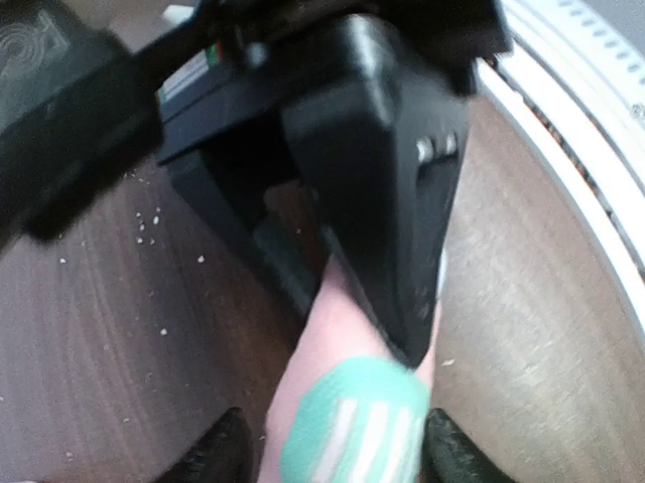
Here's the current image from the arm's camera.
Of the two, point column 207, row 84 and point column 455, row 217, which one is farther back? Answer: point column 455, row 217
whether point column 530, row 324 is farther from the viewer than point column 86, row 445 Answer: no
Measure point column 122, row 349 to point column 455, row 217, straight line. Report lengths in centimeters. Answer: 18.0
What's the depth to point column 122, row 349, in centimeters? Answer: 15.5
